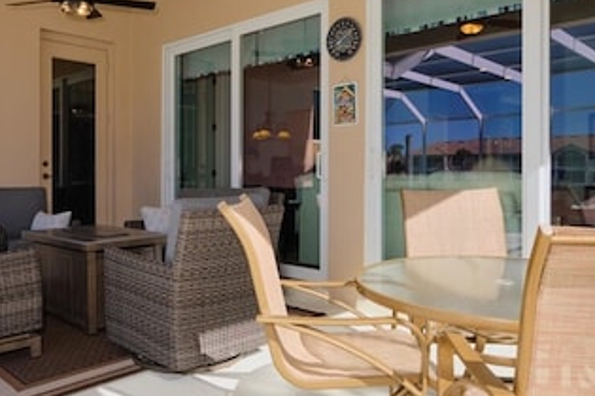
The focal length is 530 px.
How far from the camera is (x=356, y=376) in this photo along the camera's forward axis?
1.88 meters

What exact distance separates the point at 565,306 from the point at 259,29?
4.26 m

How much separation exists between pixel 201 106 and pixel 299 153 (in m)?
1.57

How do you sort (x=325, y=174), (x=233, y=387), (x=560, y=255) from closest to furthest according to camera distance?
1. (x=560, y=255)
2. (x=233, y=387)
3. (x=325, y=174)

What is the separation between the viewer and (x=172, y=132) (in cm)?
599

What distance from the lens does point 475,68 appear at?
11.8 feet

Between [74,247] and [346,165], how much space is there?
2081 mm

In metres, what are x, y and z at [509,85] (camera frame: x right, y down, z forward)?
(1.34, -0.73, 3.42)

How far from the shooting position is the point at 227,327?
3.12 metres

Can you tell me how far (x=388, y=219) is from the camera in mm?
4090

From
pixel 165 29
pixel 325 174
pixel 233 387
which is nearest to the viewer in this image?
pixel 233 387

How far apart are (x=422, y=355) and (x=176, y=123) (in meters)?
4.66

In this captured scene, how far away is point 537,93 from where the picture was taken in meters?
3.25

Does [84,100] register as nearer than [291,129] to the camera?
No

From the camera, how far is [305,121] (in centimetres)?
470

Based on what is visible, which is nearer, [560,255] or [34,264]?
[560,255]

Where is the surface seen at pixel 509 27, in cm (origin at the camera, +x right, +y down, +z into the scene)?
(135, -111, 339)

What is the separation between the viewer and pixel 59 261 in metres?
3.78

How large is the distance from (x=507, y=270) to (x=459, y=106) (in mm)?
1736

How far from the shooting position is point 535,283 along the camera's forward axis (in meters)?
1.13

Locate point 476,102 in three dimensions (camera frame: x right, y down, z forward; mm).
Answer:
(1192, -653, 3590)

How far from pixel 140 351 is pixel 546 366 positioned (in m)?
2.43
